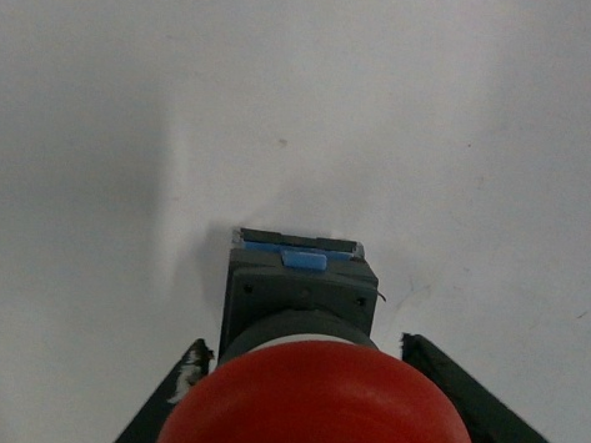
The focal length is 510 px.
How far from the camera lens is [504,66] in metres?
0.121

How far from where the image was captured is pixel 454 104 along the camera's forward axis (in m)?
0.121

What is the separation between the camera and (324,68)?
0.382ft

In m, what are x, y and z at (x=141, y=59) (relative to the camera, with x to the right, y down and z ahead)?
(-0.035, -0.037, 0.113)

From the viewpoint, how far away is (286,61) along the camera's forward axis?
0.379 ft

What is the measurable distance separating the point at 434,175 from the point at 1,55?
104mm

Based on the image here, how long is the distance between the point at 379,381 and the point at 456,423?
1.0cm

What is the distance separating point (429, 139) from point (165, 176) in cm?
6.3

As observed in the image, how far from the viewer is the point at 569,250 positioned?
13.2cm

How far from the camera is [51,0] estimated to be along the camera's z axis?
0.109 meters

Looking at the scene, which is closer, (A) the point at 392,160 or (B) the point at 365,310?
(B) the point at 365,310

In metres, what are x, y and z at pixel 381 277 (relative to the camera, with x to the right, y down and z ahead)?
(0.018, 0.012, 0.106)

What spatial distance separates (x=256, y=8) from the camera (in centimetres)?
11.2

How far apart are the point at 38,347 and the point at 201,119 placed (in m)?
0.072

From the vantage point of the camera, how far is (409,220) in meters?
0.125

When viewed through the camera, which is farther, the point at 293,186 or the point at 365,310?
the point at 293,186

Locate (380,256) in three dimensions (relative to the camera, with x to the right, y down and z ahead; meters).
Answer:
(0.019, 0.008, 0.114)

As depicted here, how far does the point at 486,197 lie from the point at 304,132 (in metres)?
0.048

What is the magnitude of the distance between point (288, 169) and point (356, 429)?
0.070 metres

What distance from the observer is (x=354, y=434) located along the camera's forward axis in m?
0.061
